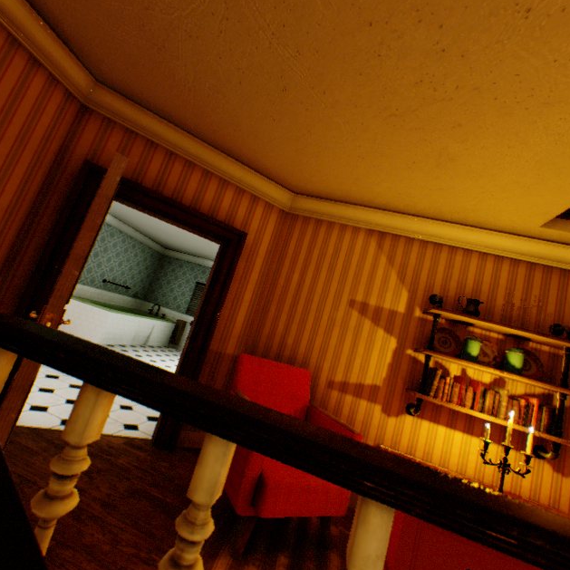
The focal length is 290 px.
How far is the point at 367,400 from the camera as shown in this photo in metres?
3.14

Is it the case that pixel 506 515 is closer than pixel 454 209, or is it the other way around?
pixel 506 515

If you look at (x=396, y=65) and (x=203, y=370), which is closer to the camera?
(x=396, y=65)

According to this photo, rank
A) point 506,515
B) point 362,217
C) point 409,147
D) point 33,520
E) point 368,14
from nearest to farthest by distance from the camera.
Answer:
point 506,515, point 368,14, point 33,520, point 409,147, point 362,217

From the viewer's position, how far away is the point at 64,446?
8.18 ft

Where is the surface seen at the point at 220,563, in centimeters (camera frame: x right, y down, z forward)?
(-39, 169, 177)

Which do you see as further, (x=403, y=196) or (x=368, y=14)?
(x=403, y=196)

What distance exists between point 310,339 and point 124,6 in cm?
319

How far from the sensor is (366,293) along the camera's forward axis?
11.1ft

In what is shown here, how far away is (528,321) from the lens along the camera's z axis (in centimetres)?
305

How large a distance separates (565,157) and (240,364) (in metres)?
2.98

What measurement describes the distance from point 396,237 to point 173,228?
5776 mm

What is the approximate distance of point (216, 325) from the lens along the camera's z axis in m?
3.18

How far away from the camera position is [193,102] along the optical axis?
2.64 metres

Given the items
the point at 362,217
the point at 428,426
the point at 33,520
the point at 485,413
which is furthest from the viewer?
the point at 362,217

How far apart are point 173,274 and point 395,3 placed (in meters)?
9.97

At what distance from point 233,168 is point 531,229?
3.26m

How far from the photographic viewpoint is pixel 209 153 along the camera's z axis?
3.24m

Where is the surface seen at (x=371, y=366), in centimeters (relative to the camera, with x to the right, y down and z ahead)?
(95, 90, 321)

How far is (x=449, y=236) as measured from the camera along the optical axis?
332 cm

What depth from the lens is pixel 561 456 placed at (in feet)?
9.04

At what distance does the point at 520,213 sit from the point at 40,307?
4.49 meters

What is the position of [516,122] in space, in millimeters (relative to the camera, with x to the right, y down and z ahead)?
(1524, -1070, 1913)
